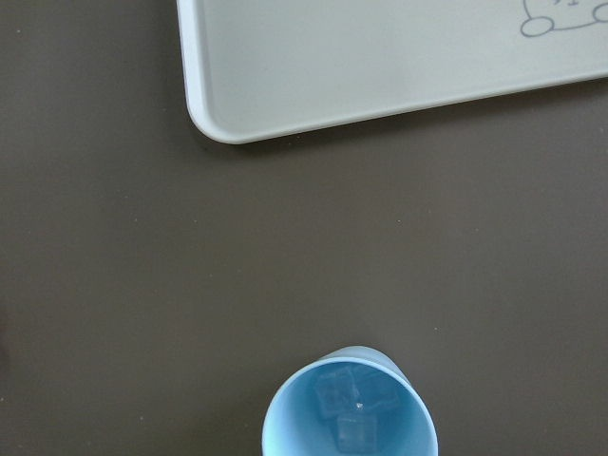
Operator: nearer the camera? the surface at (289, 61) or the surface at (549, 332)
Robot: It looks like the surface at (549, 332) is nearer.
Operator: Is it the case that the surface at (417, 312) lies farther from the camera than the surface at (147, 110)? (Y/N)
Robot: N
Operator: How far does the camera sit from the surface at (557, 430)? A rough figure will do.
Robot: Somewhere near 10in.
Operator: What is the depth value of the surface at (442, 370)? A rough figure will do.
Robot: The camera is 10in from the surface at (442, 370).
Operator: Say the depth of the surface at (560, 115). A rough figure will do.
Robot: 10in.
